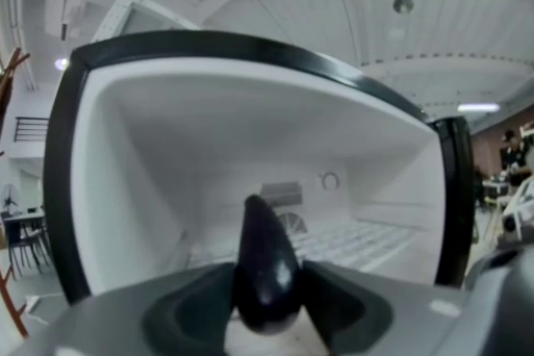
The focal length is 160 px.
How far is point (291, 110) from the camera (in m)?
0.105
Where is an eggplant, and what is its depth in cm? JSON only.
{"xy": [263, 268], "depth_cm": 8.8}
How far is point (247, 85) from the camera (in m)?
0.074
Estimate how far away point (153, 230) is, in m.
0.103
